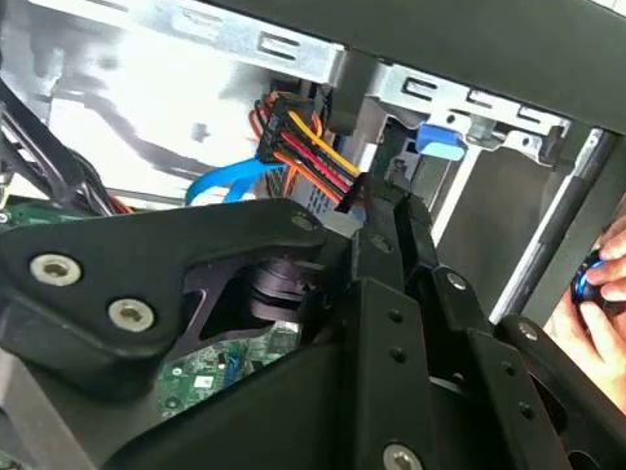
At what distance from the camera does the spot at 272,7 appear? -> 13.7 centimetres
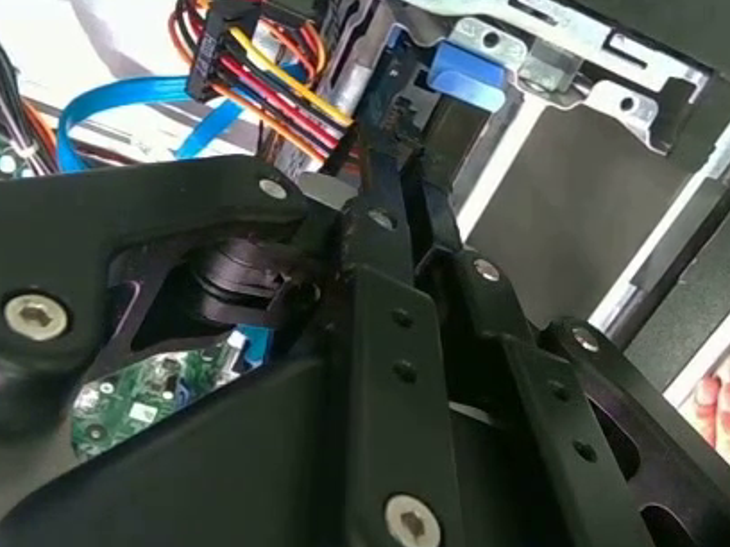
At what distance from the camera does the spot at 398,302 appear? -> 9.4 centimetres
